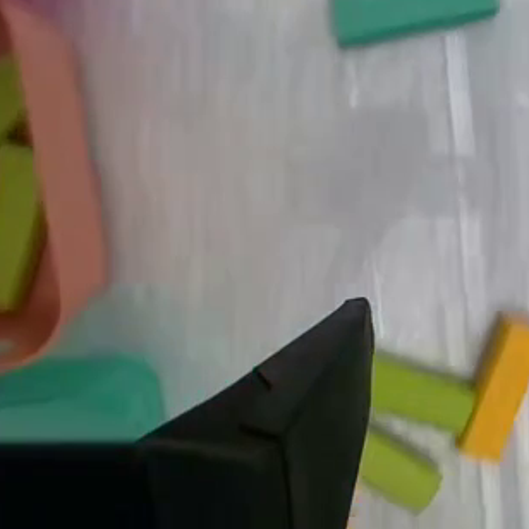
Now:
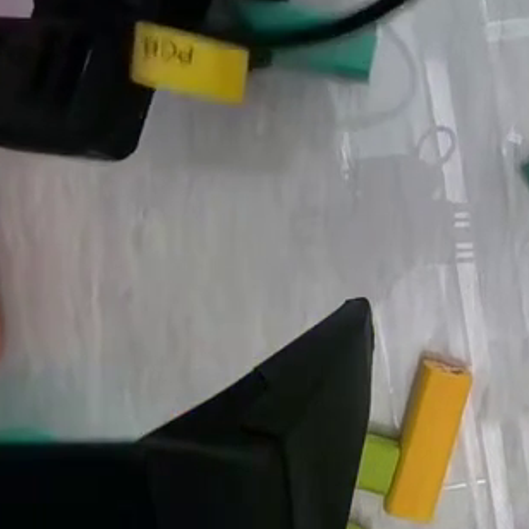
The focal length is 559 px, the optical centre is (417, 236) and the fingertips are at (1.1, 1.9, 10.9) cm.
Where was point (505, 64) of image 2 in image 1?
out of view
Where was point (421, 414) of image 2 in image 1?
[499, 364]
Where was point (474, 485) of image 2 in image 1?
out of view
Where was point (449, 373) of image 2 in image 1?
[526, 329]
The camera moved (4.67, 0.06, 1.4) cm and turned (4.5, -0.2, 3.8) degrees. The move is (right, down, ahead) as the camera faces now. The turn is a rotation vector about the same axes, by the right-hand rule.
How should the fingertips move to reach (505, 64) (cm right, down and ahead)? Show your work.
In image 1: out of view, so can't triangulate
Estimated depth ≈ 27.6 cm
Right of the camera = (x - centre x) × depth / focal length = (505 - 417) × 27.6 / 559 = 4.3 cm
Down from the camera = (y - centre y) × depth / focal length = (64 - 236) × 27.6 / 559 = -8.5 cm
From the fingertips = (right, down, depth) - fingertips = (4.3, -8.5, 27.6) - (1.1, 1.9, 10.9) = (3.2, -10.4, 16.7) cm
Between the fingers? no
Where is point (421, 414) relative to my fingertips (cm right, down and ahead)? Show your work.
In image 1: (499, 364)
Lens distortion: small
Corrected for the turn = (499, 364) rotated by (-4.5, 0.2, -3.8) degrees = (513, 405)
Disparity in x = 513 - 421 = 92 px
Pixels from centre = 513 - 417 = 96 px
Depth = (focal length × move right - pixels from centre × move ahead) / disparity = (559 × 4.67 - 96 × 1.4) / 92 = (2610.53 - 134.4) / 92 = 2476.13 / 92 = 26.9 cm
Right of the camera = (x - centre x) × depth / focal length = (421 - 417) × 26.9 / 559 = 0.2 cm
Down from the camera = (y - centre y) × depth / focal length = (414 - 236) × 26.9 / 559 = 8.6 cm
From the fingertips = (right, down, depth) - fingertips = (0.2, 8.6, 26.9) - (1.1, 1.9, 10.9) = (-0.9, 6.7, 16.0) cm
Between the fingers? no
